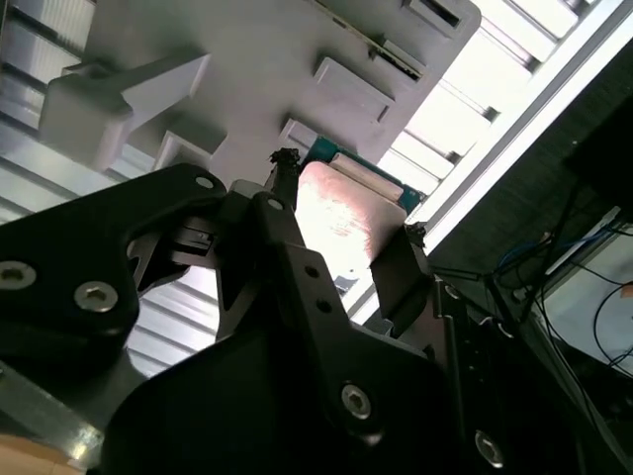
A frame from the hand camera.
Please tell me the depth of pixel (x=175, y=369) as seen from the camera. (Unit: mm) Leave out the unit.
63
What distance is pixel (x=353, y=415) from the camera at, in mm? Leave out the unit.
60
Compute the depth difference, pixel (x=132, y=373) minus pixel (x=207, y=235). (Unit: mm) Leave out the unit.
-41
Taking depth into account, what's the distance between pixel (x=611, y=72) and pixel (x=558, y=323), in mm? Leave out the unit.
771
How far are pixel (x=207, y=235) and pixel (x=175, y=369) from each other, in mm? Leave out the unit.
49
